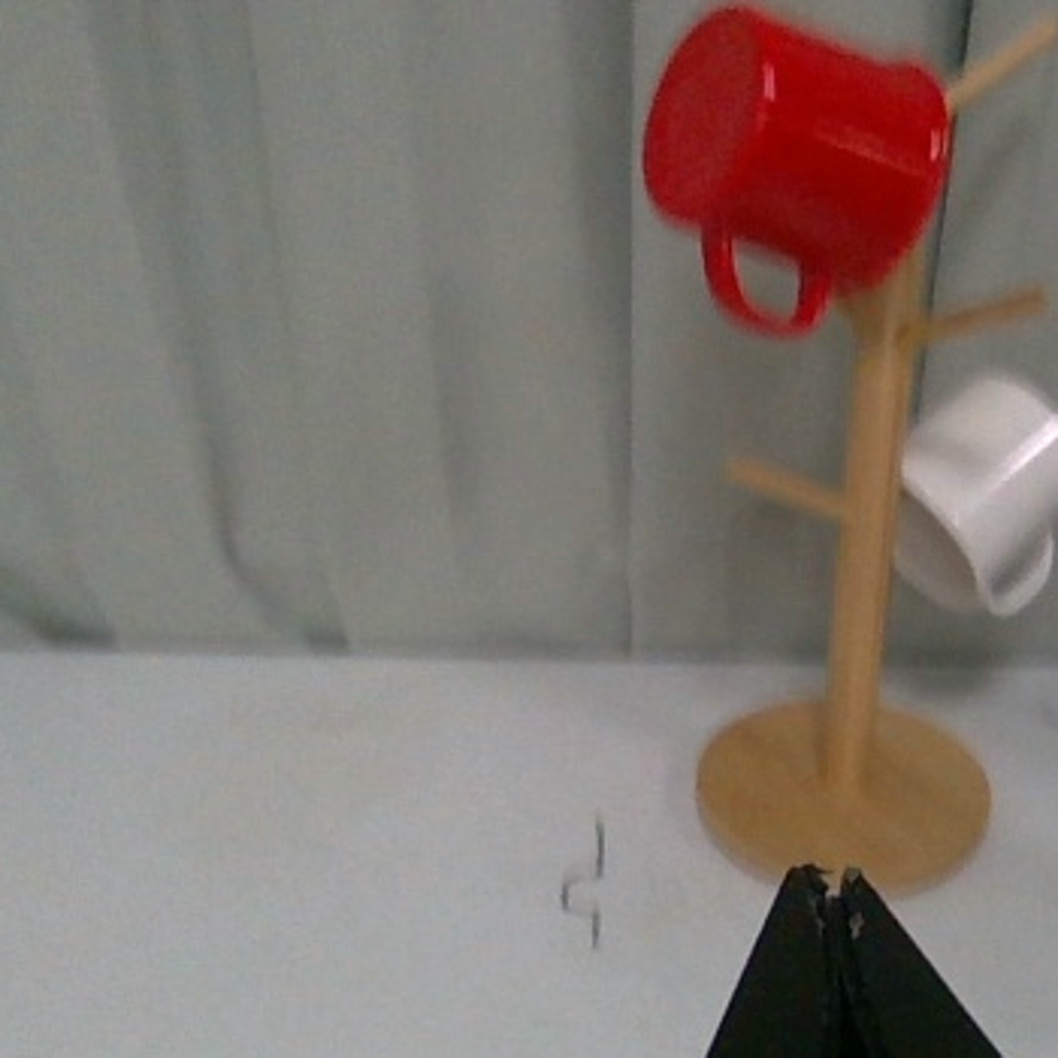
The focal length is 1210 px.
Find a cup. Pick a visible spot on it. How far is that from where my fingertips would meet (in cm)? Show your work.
Where the fingertips would meet: pixel (798, 877), depth: about 10.2 cm
Cup: pixel (796, 149), depth: about 34.5 cm
Ahead = object depth - fingertip depth = 34.5 - 10.2 = 24.3 cm
Right of the fingertips: about 2.1 cm
Down from the fingertips: about -15.7 cm
Distance = sqrt(ahead^2 + right^2 + down^2) = sqrt(24.3^2 + 2.1^2 + (-15.7)^2) = 29.0 cm
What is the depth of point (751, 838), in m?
0.490
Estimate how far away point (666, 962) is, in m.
0.450
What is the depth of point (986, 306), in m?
0.377
